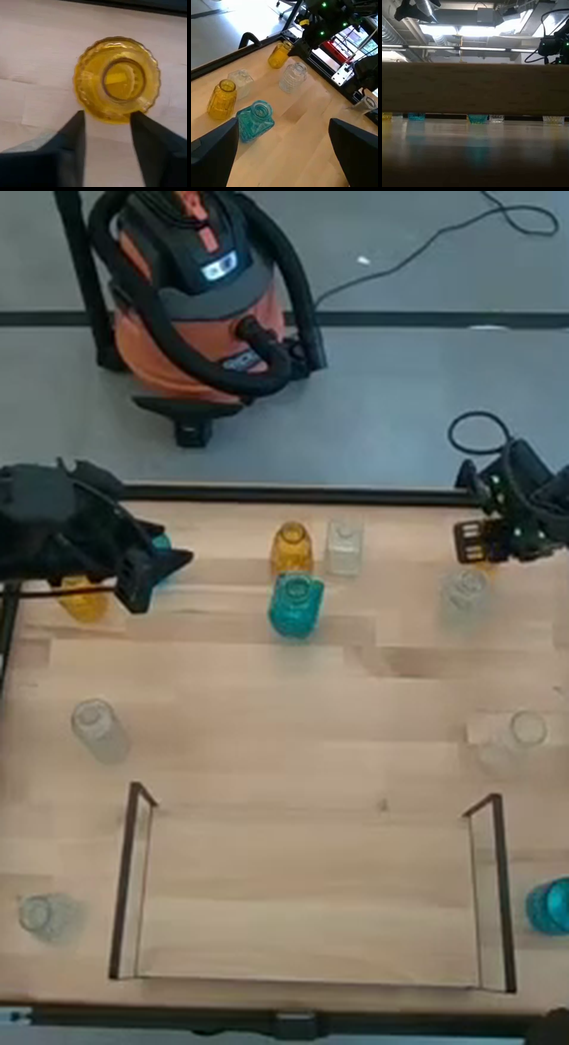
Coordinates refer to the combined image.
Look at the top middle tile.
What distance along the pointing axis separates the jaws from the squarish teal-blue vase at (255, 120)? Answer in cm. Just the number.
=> 21.9
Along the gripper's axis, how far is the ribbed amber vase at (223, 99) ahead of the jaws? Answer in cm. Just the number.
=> 25.6
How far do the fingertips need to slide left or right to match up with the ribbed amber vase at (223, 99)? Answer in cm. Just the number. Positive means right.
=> -11.3
